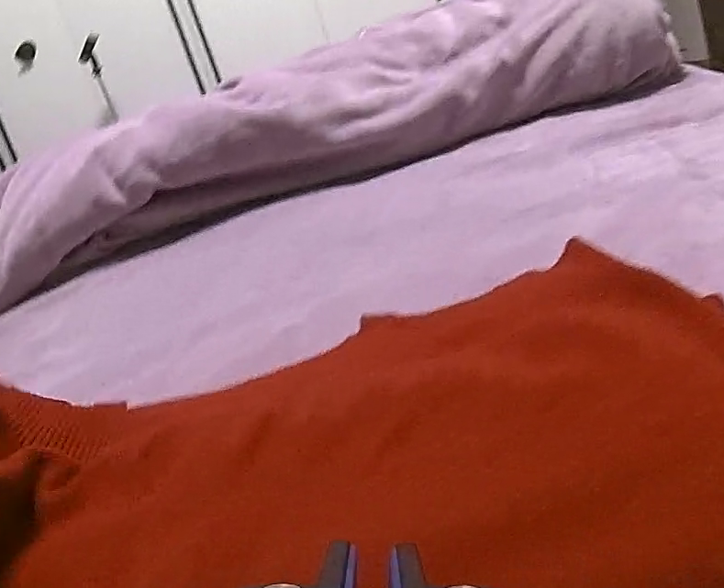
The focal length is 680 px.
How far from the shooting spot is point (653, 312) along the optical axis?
0.30m

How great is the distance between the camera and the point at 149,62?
209.5 cm

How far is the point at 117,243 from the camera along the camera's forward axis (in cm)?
89.5

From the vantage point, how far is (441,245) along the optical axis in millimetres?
524

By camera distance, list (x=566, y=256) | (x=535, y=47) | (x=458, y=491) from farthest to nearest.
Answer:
1. (x=535, y=47)
2. (x=566, y=256)
3. (x=458, y=491)

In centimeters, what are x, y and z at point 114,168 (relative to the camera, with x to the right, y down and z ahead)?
(-32.3, -17.3, 85.3)

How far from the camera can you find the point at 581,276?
0.36 m

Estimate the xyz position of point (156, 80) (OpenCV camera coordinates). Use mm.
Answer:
(-668, -721, 2116)

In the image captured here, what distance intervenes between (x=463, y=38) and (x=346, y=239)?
41.2 cm

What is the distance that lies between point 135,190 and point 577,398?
28.36 inches

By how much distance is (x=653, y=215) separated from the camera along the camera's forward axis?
1.468ft

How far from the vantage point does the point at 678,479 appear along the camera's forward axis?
20.8cm

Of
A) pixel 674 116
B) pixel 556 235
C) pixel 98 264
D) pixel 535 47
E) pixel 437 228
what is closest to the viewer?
pixel 556 235

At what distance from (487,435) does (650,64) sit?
2.322 feet

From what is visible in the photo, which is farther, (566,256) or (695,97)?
(695,97)

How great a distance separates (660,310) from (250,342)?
28.1 centimetres

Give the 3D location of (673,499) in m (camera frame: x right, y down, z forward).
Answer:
(0.103, 0.065, 0.201)

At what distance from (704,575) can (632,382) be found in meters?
0.10

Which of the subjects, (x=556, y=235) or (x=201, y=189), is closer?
(x=556, y=235)

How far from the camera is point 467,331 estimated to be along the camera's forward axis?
35.6 cm

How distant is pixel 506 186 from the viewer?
1.965ft

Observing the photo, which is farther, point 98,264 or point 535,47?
point 98,264

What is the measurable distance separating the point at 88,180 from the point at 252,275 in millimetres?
387
